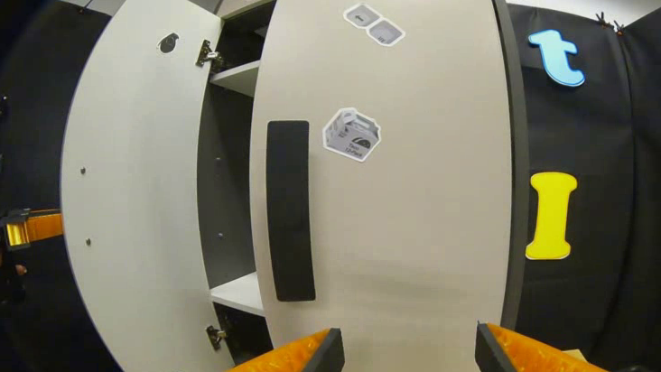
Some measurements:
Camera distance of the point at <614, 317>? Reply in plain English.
The point at <614, 317> sits 0.545 m from the camera.

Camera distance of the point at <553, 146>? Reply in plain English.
The point at <553, 146> sits 0.697 m from the camera.

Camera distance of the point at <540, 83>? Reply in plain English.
The point at <540, 83> sits 0.713 m from the camera.

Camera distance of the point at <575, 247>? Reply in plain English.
The point at <575, 247> sits 0.656 m from the camera.

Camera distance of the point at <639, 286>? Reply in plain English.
The point at <639, 286> sits 0.471 m from the camera.

